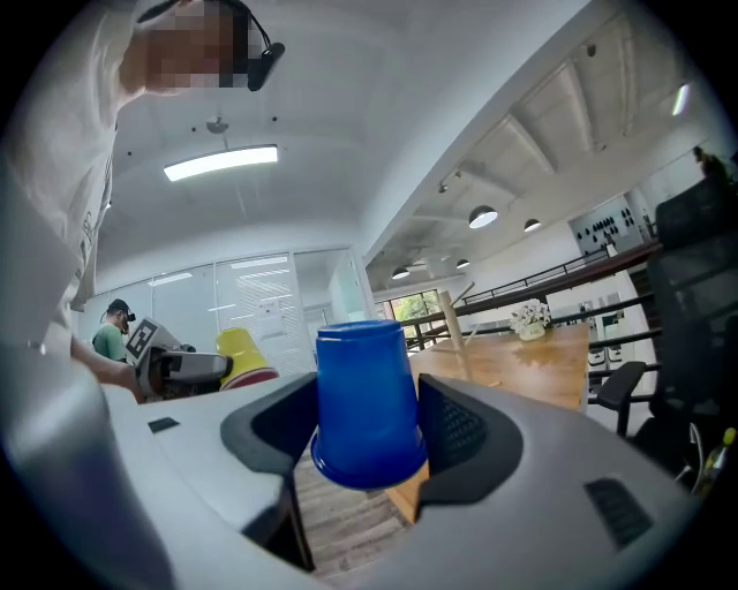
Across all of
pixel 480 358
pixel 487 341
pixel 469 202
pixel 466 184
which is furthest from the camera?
pixel 469 202

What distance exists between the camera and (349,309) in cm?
280.4

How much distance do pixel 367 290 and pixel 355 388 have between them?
262.4cm

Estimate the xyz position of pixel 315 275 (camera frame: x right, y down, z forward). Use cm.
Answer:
(-87.1, -23.9, 264.8)

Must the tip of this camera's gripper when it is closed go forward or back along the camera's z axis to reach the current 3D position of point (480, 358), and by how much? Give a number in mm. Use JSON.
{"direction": "forward", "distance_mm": 615}

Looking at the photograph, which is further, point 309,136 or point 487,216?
point 487,216

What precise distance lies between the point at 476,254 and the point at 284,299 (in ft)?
24.115

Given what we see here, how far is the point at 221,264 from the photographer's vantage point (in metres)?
2.040

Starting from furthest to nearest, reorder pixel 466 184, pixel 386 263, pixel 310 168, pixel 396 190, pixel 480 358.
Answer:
pixel 386 263, pixel 466 184, pixel 310 168, pixel 396 190, pixel 480 358

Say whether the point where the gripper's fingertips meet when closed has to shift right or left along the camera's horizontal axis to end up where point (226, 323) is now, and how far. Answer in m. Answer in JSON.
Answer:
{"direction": "left", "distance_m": 1.868}

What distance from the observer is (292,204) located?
2.690 metres

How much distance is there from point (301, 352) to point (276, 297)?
0.811 metres

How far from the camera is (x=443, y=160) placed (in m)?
1.211

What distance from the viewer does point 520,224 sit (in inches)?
184.93

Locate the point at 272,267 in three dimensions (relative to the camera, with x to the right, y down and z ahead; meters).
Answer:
(-1.422, -0.338, 2.315)

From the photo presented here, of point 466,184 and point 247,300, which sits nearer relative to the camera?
point 247,300

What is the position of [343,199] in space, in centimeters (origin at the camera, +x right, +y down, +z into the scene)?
(-53.5, -175.2, 309.2)

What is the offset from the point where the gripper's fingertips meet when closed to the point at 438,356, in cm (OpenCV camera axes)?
(42.4, 35.1, 89.1)

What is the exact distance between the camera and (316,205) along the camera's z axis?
284.6cm

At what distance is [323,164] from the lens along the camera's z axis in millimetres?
2374

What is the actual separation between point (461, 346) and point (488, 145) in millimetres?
4462

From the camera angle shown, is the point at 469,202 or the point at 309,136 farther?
the point at 469,202

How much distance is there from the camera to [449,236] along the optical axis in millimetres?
6185

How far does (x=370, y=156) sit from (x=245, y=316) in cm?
281.4

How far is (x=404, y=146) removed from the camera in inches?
60.69

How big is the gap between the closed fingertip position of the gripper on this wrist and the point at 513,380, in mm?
618

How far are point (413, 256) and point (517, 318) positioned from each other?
244.40 inches
